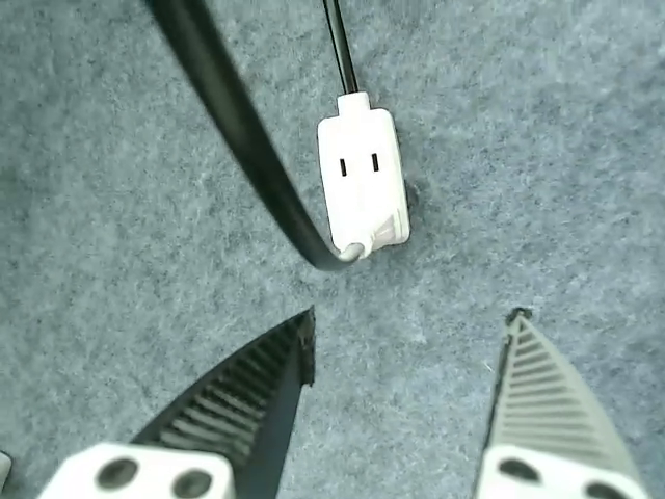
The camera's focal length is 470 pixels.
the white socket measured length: 57 mm.
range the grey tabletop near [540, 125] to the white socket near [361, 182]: 72 mm.
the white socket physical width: 29 mm.
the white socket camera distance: 172 mm.
